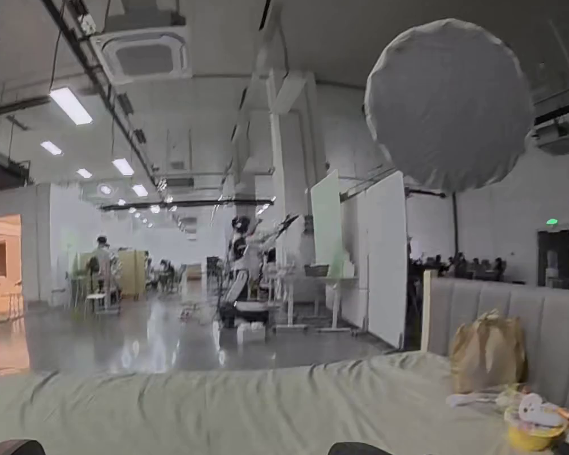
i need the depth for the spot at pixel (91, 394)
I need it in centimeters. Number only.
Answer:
80.5
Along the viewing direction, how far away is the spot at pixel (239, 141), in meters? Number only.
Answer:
7.928
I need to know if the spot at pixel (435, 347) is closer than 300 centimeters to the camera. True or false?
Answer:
true
